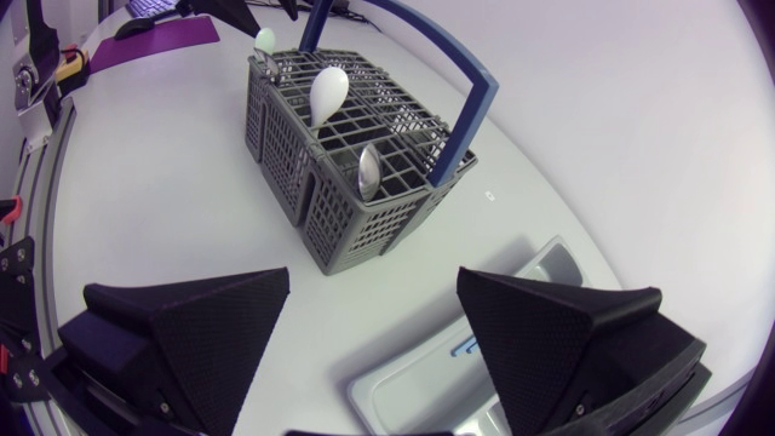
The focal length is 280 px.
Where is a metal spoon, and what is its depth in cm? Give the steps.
Position in the image: (369, 167)
Edges: (369, 143), (369, 200)
Size in the image = 200 - 143 = 57 px
Real size ≈ 3.4 cm
Distance = focal length · real size / size in the image = 280 · 3.4 / 57 = 16.7 cm
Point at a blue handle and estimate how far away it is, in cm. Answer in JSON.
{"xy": [486, 85], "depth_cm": 14.5}
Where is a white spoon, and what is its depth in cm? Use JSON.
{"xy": [329, 84], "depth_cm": 18.2}
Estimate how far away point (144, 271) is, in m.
0.183
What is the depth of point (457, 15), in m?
0.616
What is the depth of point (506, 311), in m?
0.065
